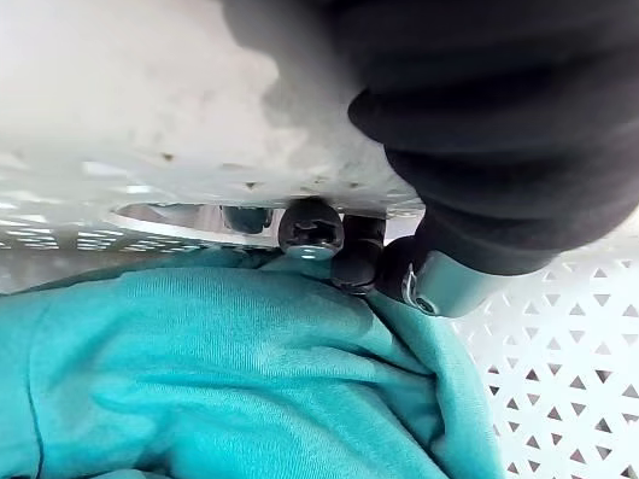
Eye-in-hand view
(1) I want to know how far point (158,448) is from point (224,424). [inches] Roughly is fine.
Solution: Looks like 1 inch.
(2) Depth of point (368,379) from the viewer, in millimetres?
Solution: Approximately 109 millimetres.
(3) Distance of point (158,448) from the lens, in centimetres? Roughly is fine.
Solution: The camera is 11 centimetres from point (158,448).
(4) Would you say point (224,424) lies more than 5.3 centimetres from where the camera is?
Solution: Yep.
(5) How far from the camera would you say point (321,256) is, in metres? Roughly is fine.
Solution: Estimated at 0.09 metres.
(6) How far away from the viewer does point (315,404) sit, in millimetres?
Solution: Somewhere near 103 millimetres.
